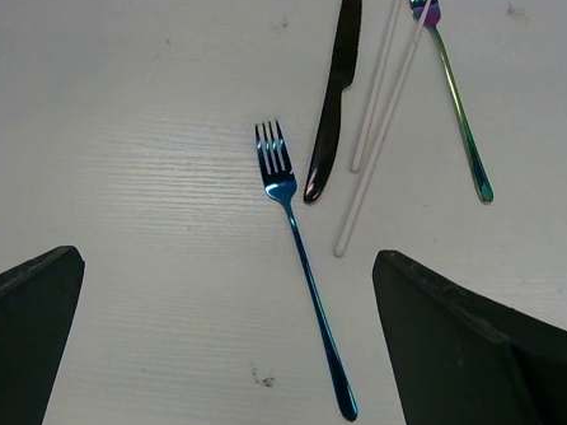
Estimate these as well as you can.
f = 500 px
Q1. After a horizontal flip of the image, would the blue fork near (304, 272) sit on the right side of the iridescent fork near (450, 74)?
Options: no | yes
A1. yes

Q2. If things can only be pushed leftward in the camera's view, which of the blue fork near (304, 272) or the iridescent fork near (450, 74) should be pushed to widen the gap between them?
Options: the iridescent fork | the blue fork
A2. the blue fork

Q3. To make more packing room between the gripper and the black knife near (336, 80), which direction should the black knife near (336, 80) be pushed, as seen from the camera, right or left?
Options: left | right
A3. right

